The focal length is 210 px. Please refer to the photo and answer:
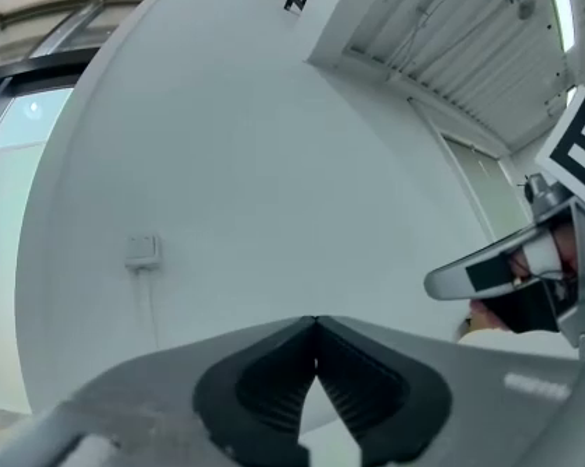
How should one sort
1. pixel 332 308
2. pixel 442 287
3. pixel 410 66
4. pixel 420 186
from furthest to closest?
pixel 410 66 → pixel 420 186 → pixel 332 308 → pixel 442 287

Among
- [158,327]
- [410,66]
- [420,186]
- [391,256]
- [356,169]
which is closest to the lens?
[158,327]

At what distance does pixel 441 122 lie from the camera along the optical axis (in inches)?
70.35

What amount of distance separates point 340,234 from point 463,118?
8.692 ft

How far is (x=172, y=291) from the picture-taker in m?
0.478

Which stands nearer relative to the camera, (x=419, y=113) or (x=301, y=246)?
(x=301, y=246)

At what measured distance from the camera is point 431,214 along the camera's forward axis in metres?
0.963

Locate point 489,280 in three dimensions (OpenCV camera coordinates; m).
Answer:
(0.135, 0.037, 0.111)

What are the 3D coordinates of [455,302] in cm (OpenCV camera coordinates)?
(73.2, 33.7, 79.0)

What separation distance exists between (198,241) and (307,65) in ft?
4.062

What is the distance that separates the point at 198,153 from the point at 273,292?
490mm

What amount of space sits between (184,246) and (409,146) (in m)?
1.333

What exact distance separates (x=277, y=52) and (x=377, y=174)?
0.977 meters

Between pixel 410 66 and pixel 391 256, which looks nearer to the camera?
pixel 391 256

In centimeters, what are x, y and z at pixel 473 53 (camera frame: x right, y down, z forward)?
(174.3, -170.9, 116.1)

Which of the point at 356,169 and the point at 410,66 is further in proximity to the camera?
the point at 410,66

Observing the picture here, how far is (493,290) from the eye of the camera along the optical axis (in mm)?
108

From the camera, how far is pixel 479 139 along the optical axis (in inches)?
90.36

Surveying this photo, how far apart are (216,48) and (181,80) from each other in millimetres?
374

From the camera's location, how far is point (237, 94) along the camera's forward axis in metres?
0.765

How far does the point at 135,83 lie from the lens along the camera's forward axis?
1.991 ft

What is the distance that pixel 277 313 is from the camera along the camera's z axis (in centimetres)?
54.4

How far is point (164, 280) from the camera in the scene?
0.479m
